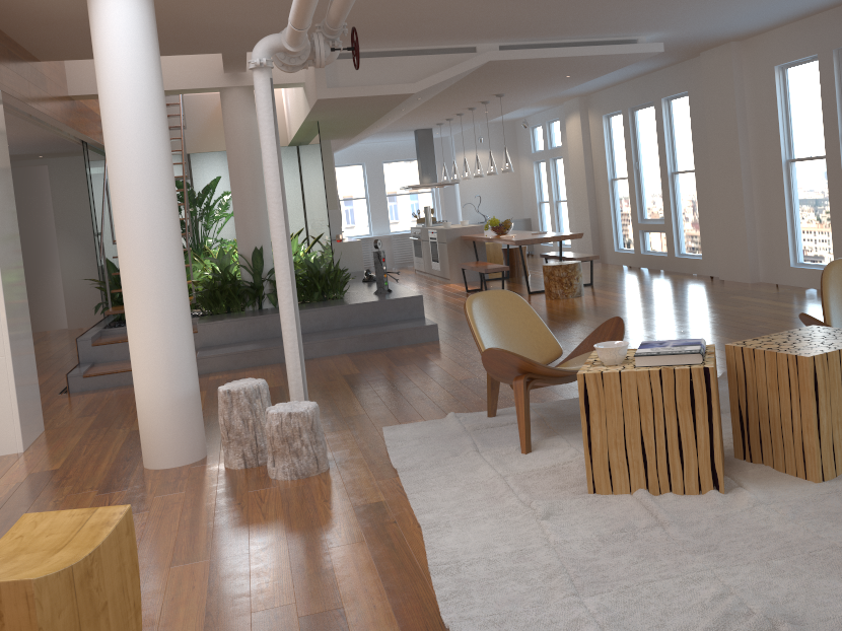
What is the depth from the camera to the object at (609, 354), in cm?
382.0
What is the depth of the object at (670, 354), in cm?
380.9
